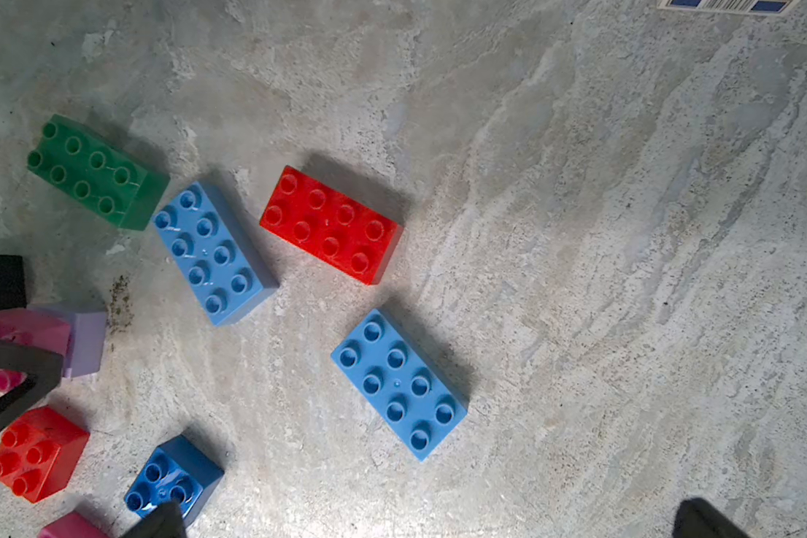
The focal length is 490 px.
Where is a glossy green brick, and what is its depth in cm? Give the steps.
Position in the image: (75, 161)
Edges: (79, 202), (112, 147)
Span in pixels = sqrt((112 - 79)**2 + (202 - 147)**2) = 64 px
Physical span ~ 3.2 cm
Distance = focal length * physical span / span in pixels = 490 * 3.2 / 64 = 24.5 cm
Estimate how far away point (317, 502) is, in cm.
24.9
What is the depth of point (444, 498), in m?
0.240
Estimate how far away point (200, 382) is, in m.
0.261
